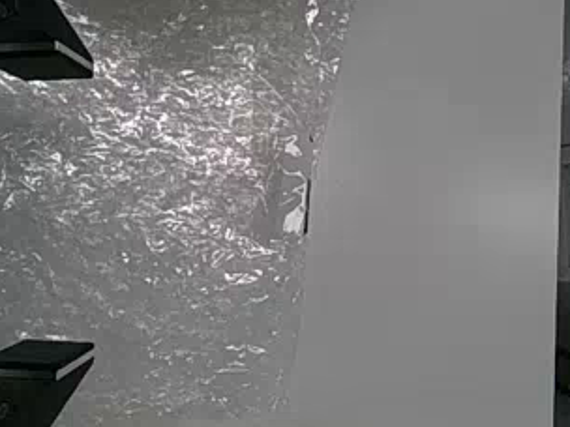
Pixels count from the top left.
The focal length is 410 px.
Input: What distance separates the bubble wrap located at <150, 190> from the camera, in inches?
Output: approx. 7.4 in
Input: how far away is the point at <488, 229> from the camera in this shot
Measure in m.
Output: approx. 0.295 m
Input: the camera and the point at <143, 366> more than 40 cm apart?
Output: nope
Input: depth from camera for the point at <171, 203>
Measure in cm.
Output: approx. 19.0 cm
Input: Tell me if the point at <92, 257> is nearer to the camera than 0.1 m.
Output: nope
